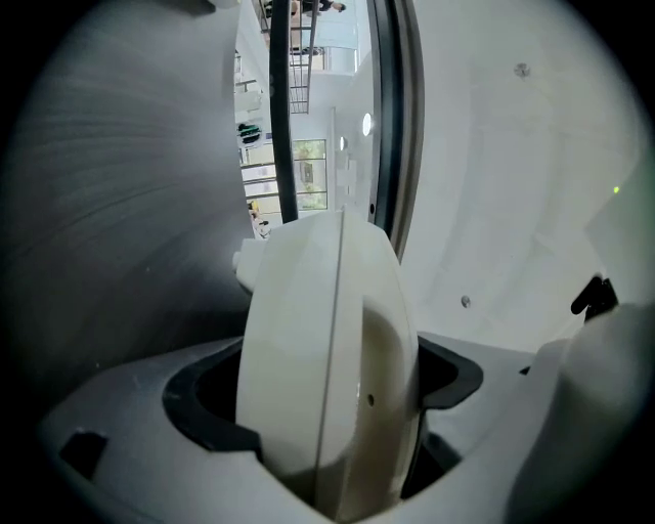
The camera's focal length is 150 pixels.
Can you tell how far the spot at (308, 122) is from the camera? 18.5 ft
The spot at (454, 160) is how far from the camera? 7.3 ft
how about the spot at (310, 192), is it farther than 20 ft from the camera yes
